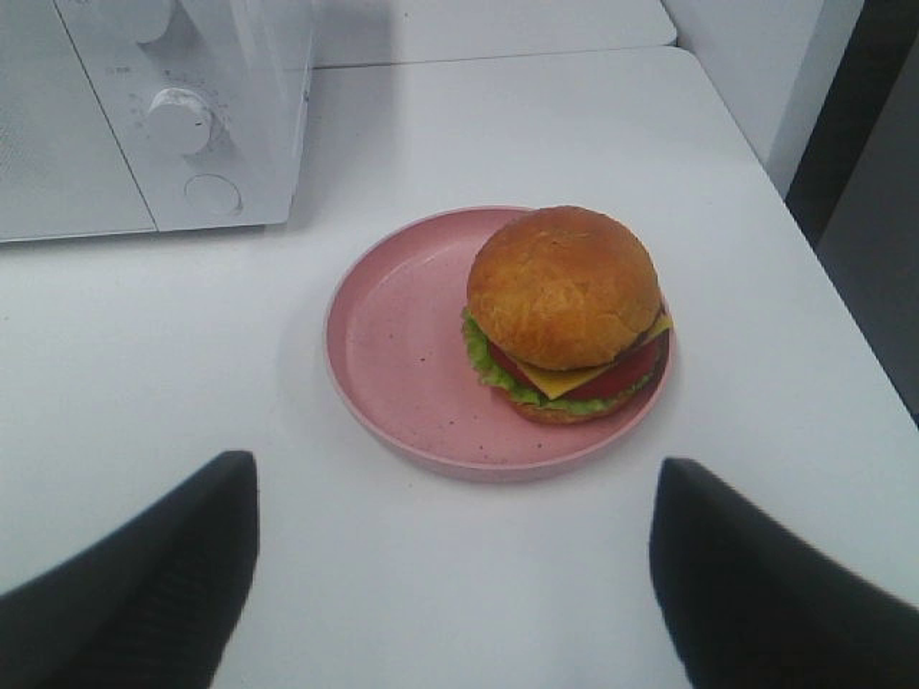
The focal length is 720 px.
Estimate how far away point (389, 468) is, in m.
0.392
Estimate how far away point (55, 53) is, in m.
0.400
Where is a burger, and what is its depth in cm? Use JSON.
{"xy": [566, 319], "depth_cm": 33.6}
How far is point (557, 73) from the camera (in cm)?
65.2
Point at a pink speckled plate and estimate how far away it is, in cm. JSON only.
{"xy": [404, 376], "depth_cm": 42.9}
